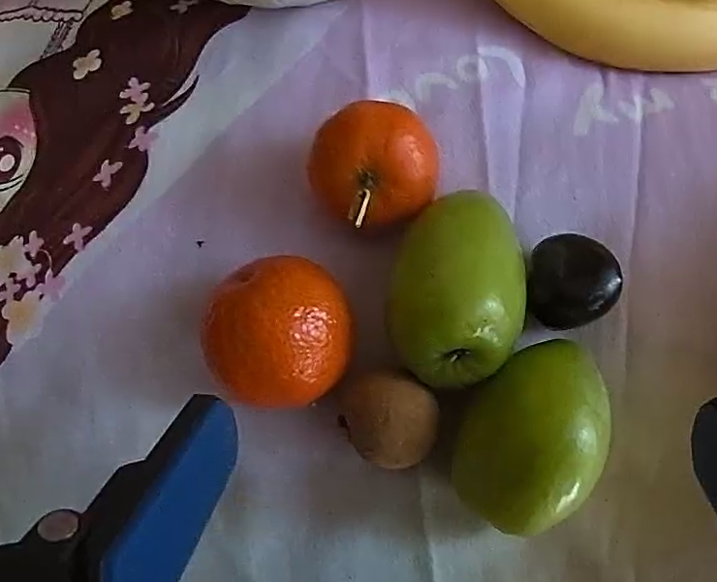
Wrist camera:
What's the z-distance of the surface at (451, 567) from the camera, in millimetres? Close to 148 millimeters.
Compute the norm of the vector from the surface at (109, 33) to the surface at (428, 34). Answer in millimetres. Roughly 128 millimeters in a straight line.
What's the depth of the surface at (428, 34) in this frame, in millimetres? 196 millimeters or so.
